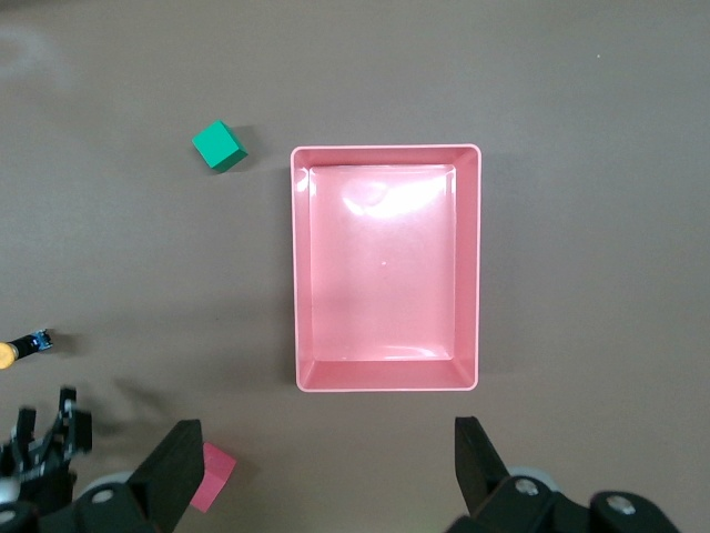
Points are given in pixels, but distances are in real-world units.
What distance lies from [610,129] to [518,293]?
0.274 meters

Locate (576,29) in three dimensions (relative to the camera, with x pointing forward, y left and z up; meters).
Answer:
(0.609, -0.313, 0.342)

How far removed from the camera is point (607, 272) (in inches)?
25.37

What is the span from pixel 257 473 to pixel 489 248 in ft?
1.682

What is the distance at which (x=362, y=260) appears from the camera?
64.9cm

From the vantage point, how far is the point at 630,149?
625 millimetres

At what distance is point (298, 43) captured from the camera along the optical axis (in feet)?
2.030

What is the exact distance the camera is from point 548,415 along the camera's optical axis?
67.0 centimetres

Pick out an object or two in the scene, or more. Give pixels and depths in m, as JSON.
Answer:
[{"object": "pink tray", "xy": [387, 379], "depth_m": 0.598}]

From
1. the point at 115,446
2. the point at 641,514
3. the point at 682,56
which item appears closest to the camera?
the point at 641,514

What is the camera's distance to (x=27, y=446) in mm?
531

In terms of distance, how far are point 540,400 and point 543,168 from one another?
356 mm

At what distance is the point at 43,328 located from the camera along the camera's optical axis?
2.201 ft

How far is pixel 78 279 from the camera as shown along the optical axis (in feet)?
2.172

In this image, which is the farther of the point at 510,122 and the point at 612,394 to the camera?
the point at 612,394

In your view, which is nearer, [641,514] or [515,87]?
[641,514]

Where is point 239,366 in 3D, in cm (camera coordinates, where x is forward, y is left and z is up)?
(67.2, 18.6, -15.5)

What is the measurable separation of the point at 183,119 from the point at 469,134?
0.423 m
